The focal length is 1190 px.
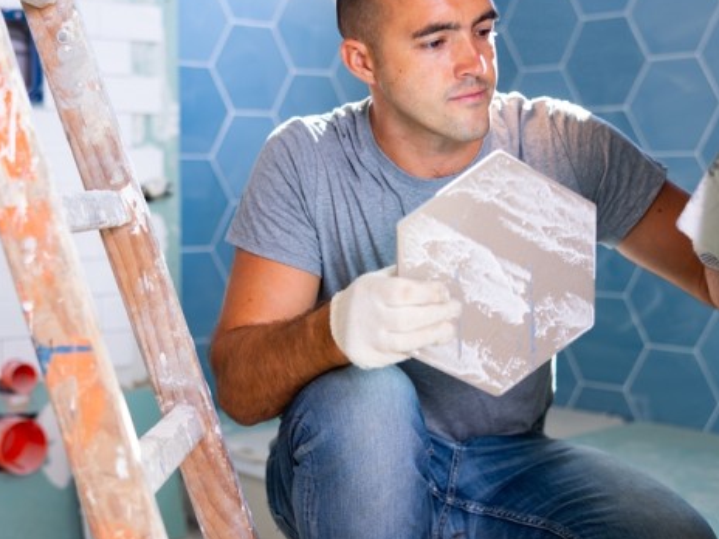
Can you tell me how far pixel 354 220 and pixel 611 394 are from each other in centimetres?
162

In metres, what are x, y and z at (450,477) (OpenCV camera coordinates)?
(0.12, 0.28, 1.61)

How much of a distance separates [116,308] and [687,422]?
4.61 ft

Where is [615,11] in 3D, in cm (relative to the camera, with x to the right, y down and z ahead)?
(65, -65, 300)

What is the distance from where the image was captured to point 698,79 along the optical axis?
112 inches

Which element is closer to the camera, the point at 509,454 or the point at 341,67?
the point at 509,454

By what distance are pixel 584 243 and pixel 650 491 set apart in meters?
0.38

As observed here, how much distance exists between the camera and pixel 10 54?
102 cm

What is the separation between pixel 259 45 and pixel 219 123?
25 centimetres

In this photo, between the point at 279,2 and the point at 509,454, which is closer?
the point at 509,454

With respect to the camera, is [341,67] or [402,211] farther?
[341,67]

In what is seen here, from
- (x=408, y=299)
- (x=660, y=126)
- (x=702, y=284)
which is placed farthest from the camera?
(x=660, y=126)

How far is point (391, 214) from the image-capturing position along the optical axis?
1664mm

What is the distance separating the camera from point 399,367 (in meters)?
1.58

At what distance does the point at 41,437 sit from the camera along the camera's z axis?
256cm

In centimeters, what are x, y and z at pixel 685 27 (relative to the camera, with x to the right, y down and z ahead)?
(78, -58, 286)

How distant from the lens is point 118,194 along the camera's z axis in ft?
4.23

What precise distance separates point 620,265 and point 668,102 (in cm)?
42

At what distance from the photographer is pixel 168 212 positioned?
2743mm

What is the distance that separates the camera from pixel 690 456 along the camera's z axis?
8.75 ft

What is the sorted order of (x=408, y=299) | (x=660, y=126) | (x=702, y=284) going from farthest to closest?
(x=660, y=126), (x=702, y=284), (x=408, y=299)

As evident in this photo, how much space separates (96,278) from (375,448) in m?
1.36

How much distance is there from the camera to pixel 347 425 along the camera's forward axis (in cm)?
140
